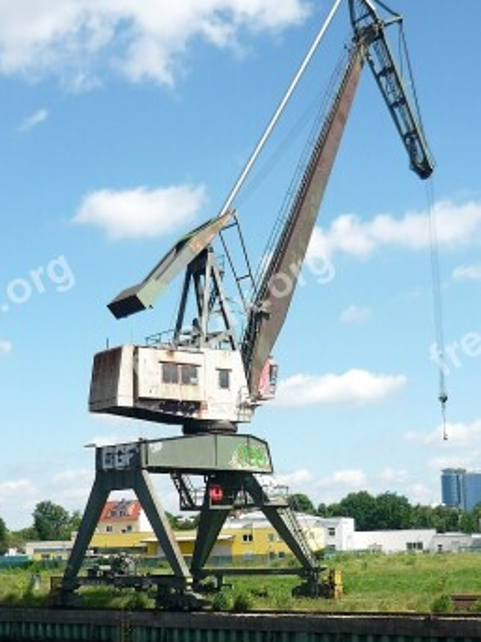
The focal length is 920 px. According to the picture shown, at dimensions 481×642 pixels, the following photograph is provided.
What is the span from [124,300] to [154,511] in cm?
972

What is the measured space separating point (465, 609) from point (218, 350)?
16.7m

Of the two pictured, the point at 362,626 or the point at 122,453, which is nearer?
the point at 362,626

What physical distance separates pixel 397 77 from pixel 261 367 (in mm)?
18633

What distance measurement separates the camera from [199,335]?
4452 cm

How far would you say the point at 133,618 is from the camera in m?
42.8

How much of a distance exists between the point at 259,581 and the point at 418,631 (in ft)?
112

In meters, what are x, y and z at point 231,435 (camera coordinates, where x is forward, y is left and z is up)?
(43.67, 0.44, -5.45)

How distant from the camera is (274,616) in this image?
1475 inches

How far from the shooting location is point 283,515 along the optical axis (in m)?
44.4

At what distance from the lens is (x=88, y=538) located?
4658 cm

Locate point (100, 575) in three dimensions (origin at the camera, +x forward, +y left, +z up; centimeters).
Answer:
(4790, 736, -1336)

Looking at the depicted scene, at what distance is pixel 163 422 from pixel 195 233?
30.2 feet

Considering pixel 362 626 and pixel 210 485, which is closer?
pixel 362 626

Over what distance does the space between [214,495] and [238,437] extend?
3195 millimetres

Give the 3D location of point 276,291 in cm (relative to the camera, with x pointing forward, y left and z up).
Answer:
(4645, -180, 148)

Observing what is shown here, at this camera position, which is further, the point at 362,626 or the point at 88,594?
the point at 88,594

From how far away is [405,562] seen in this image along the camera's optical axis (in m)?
71.5

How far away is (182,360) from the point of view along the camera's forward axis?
4307 centimetres

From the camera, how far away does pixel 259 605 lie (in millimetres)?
40891

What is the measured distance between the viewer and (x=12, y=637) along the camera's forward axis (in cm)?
4850
